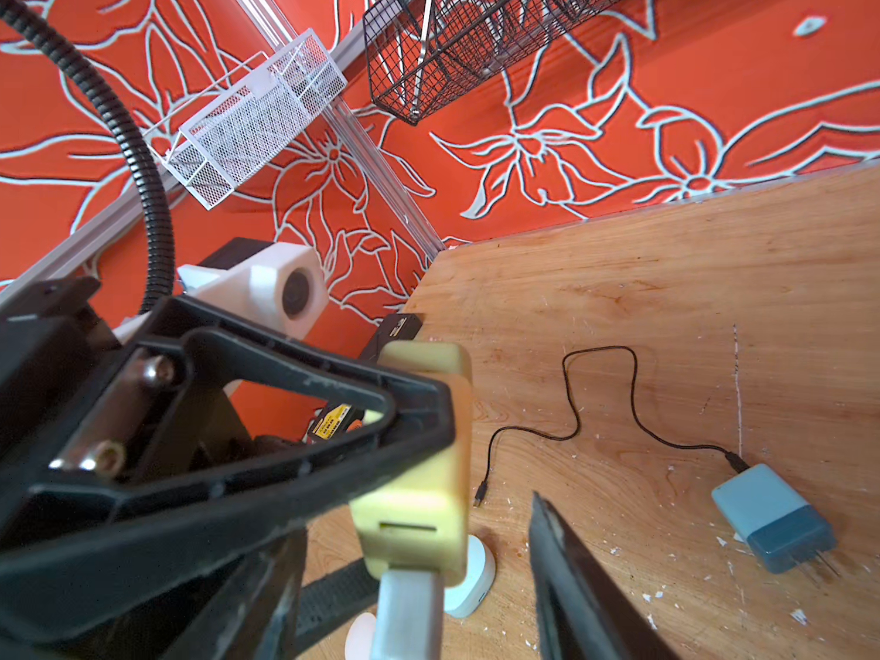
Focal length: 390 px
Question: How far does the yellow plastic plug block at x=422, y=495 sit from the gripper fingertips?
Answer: about 0.6 centimetres

